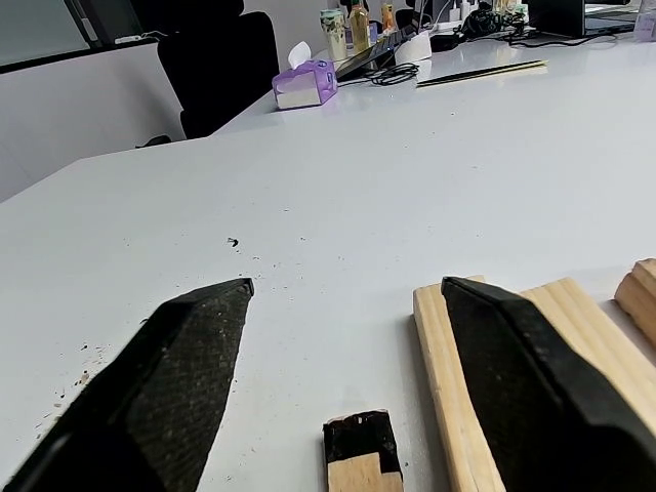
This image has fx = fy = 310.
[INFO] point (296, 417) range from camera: 13.4 cm
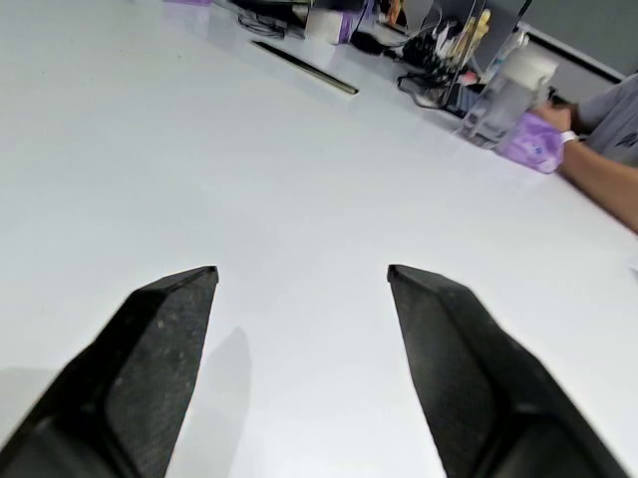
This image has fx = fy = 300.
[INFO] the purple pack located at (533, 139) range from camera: 58.4 cm
